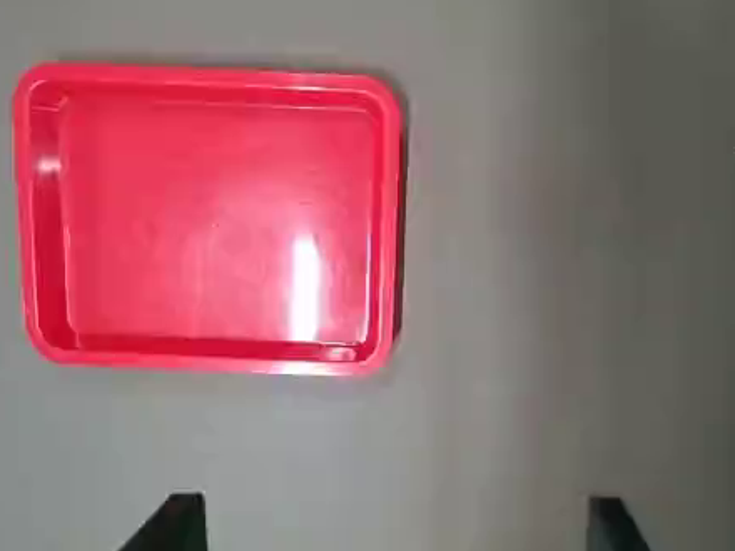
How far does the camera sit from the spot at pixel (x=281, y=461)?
About 63.9 centimetres.
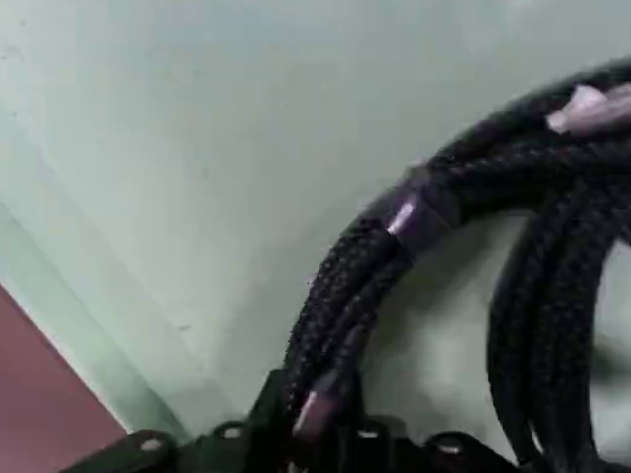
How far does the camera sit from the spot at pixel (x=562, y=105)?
About 10.9 centimetres.
